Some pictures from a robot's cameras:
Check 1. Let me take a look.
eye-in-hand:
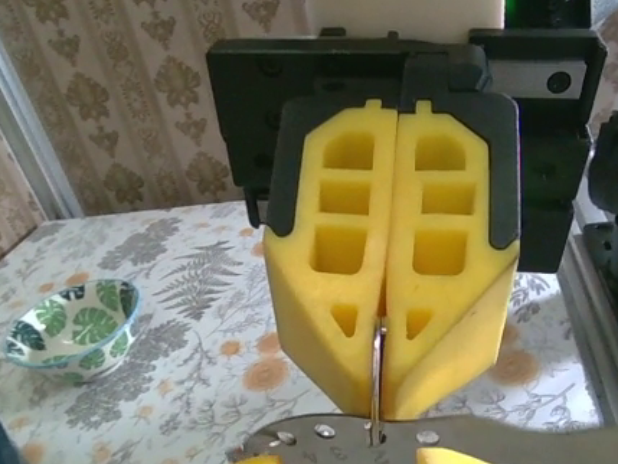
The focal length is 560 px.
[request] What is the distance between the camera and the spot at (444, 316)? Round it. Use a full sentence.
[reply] The spot at (444, 316) lies at roughly 4 inches from the camera.
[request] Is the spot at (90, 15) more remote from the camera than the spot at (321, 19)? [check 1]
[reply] Yes.
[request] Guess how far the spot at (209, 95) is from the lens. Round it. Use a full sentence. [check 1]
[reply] Along the camera's viewing axis, the spot at (209, 95) is 31 inches out.
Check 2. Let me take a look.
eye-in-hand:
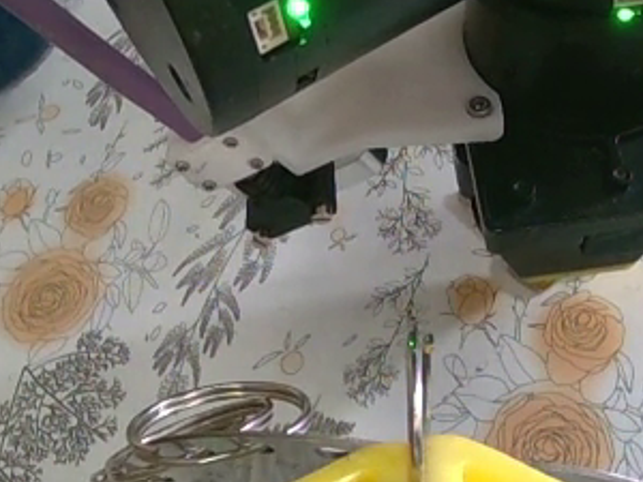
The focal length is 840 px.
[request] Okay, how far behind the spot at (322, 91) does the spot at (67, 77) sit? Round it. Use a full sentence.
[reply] Seen from the camera, the spot at (67, 77) lies further off than the spot at (322, 91) by about 8 inches.
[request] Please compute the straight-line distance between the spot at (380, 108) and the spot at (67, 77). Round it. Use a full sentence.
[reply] From the spot at (380, 108) to the spot at (67, 77) it is 10 inches.
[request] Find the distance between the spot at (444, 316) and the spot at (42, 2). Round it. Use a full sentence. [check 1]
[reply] Measured point to point, the spot at (444, 316) and the spot at (42, 2) are 33 inches apart.
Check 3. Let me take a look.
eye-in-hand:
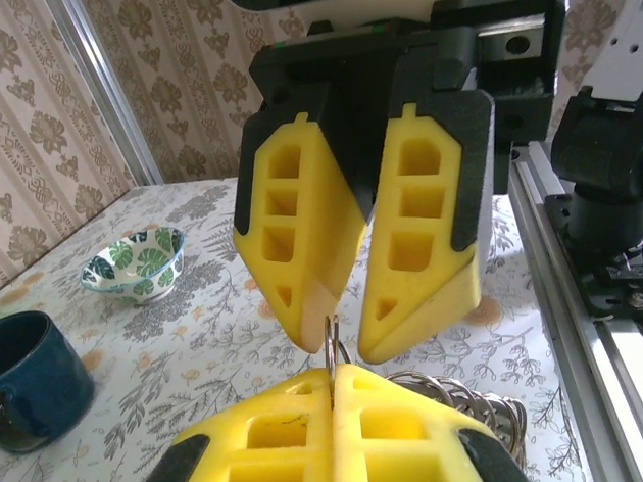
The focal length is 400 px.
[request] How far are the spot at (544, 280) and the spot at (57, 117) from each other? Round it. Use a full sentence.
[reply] The segment joining the spot at (544, 280) and the spot at (57, 117) has a length of 31 inches.
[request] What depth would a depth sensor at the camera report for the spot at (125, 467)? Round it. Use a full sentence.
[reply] Relative to the camera, the spot at (125, 467) sits at a depth of 12 inches.
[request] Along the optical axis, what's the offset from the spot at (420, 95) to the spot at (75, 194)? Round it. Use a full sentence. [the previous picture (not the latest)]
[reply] The spot at (75, 194) is farther from the camera than the spot at (420, 95) by 7 inches.
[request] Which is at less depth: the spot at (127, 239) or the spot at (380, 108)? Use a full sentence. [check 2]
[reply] When the spot at (127, 239) and the spot at (380, 108) are compared by distance to the camera, the closer is the spot at (380, 108).
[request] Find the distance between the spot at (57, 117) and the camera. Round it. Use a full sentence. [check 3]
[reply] The camera is separated from the spot at (57, 117) by 27 inches.
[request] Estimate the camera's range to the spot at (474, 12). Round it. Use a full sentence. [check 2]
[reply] The spot at (474, 12) has a depth from the camera of 7 inches.
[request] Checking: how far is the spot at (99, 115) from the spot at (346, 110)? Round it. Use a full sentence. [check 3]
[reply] The distance from the spot at (99, 115) to the spot at (346, 110) is 32 inches.
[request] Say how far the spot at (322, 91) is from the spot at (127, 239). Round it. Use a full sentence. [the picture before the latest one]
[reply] As the crow flies, the spot at (322, 91) to the spot at (127, 239) is 7 inches.
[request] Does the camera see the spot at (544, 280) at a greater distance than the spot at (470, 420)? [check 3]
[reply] Yes.
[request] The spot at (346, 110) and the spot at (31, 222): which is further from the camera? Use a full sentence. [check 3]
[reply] From the camera's viewpoint, the farther of the spot at (346, 110) and the spot at (31, 222) is the spot at (31, 222).
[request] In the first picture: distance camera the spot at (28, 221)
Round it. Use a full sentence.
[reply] The spot at (28, 221) is at a depth of 34 inches.
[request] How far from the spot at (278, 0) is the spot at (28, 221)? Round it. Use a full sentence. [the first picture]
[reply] In the real scene, the spot at (28, 221) and the spot at (278, 0) are separated by 20 inches, point to point.
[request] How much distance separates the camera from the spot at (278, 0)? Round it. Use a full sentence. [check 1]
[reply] Relative to the camera, the spot at (278, 0) sits at a depth of 28 inches.
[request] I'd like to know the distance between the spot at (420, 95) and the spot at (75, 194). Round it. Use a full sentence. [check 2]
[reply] From the spot at (420, 95) to the spot at (75, 194) it is 8 inches.
